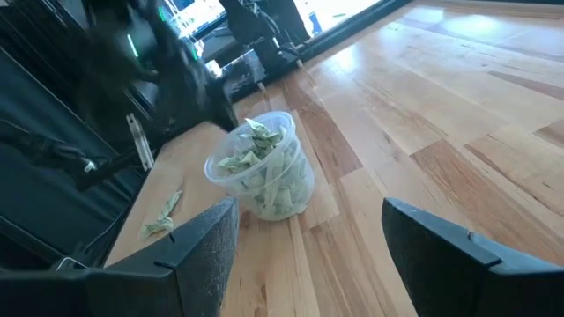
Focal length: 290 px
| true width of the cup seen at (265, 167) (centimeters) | 8.9 |
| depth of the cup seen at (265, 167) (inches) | 10.2 |
